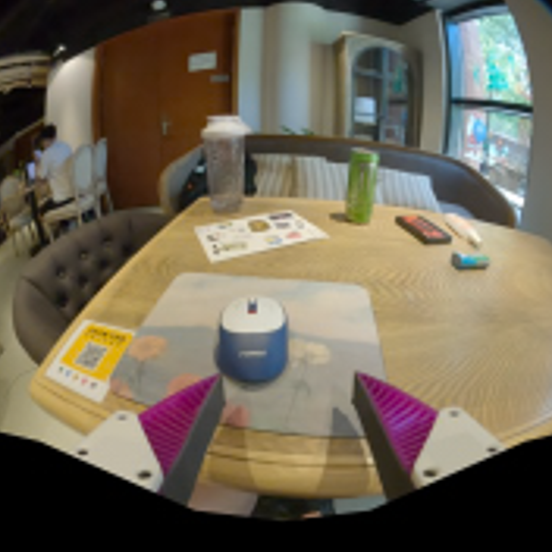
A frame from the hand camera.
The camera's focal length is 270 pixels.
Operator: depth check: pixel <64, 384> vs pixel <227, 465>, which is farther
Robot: Pixel <64, 384>
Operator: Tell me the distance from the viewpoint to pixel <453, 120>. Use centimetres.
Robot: 173.5 cm
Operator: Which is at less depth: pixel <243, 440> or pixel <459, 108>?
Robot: Pixel <243, 440>
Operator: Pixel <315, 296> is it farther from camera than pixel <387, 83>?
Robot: No
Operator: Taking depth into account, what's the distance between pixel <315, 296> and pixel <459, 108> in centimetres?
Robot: 248.9 cm
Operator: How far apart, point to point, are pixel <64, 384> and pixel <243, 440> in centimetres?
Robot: 20.1 cm
